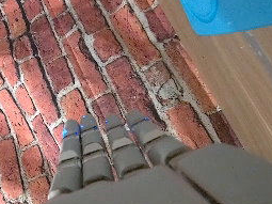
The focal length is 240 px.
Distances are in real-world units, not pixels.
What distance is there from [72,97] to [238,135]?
0.35 meters

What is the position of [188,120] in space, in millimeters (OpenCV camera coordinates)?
(101, 38, 568)

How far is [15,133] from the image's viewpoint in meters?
0.64

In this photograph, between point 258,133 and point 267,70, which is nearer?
point 267,70

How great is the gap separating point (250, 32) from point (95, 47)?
0.37 metres

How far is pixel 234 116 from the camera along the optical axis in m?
0.53

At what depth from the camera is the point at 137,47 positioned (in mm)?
623

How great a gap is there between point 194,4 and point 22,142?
1.789ft

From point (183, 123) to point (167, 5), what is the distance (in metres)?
0.23

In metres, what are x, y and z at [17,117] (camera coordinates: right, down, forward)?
(-0.346, 0.040, 0.641)

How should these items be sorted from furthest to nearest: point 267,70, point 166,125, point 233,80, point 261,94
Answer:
1. point 166,125
2. point 233,80
3. point 261,94
4. point 267,70

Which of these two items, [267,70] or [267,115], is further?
[267,115]

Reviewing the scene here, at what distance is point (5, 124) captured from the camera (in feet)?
2.13

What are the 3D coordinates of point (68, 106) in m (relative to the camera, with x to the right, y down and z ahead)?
(-0.165, 0.008, 0.574)

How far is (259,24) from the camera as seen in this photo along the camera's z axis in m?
0.22

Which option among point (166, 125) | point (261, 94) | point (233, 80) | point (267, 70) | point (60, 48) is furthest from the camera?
point (60, 48)

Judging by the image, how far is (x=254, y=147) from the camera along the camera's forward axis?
51.3cm

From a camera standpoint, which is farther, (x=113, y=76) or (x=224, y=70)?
(x=113, y=76)

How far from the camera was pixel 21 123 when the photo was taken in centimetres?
63.9

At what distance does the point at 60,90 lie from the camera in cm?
58.5

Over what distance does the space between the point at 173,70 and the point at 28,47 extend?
1.284 feet

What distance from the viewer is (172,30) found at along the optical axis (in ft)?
2.11

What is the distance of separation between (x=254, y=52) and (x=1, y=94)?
0.60 meters
